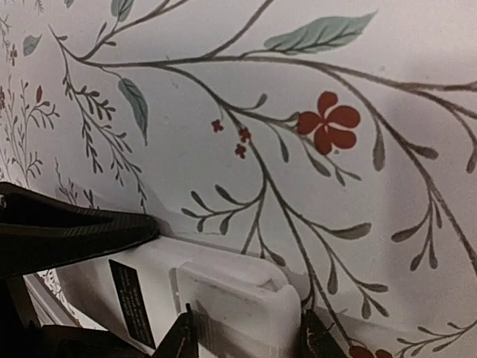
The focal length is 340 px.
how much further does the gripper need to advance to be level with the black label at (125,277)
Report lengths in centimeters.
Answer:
About 2.2 centimeters.
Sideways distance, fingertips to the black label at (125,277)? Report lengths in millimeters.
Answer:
Something like 44 millimeters left.
